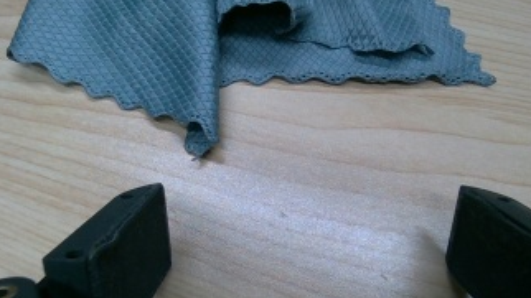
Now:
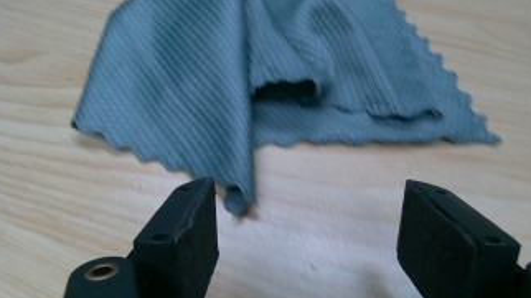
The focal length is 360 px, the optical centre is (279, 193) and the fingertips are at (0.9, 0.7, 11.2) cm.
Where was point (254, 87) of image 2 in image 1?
[221, 14]
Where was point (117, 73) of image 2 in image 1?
out of view
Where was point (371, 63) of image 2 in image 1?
out of view
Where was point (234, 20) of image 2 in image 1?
out of view
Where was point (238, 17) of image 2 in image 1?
out of view
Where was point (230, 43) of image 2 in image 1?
out of view
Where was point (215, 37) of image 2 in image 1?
out of view
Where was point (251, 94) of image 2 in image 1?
[217, 22]
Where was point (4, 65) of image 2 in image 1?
out of view
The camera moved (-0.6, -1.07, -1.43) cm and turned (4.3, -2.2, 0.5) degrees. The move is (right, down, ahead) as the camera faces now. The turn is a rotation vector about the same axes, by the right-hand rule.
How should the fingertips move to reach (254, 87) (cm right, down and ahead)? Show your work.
Same point in image 1: (221, 14)
Lens distortion: small
Corrected for the turn = (221, 14) rotated by (-4.3, 2.2, -0.5) degrees = (235, 48)
Parallax in y = 48 - 87 = -39 px
Pixels from centre = 48 - 193 = -145 px
Depth = (focal length · move down - pixels from centre · move ahead) / parallax = (360 · (-1.07) - (-145) · (-1.43)) / (-39) = (-385.2 - 207.35) / (-39) = -592.55 / (-39) = 15.2 cm
Right of the camera = (x - centre x) · depth / focal length = (254 - 279) · 15.2 / 360 = -1.1 cm
Down from the camera = (y - centre y) · depth / focal length = (87 - 193) · 15.2 / 360 = -4.5 cm
Offset = (right, down, depth) - fingertips = (-1.1, -4.5, 15.2) - (0.9, 0.7, 11.2) = (-2.0, -5.2, 4.0) cm
Between the fingers? no
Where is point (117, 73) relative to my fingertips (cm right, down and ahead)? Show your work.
Same point in image 1: out of view, so can't triangulate
Depth by eye ≈ 16.2 cm
Right of the camera = (x - centre x) · depth / focal length = (117 - 279) · 16.2 / 360 = -7.3 cm
Down from the camera = (y - centre y) · depth / focal length = (73 - 193) · 16.2 / 360 = -5.4 cm
Offset = (right, down, depth) - fingertips = (-7.3, -5.4, 16.2) - (0.9, 0.7, 11.2) = (-8.2, -6.1, 5.0) cm
Between the fingers? no
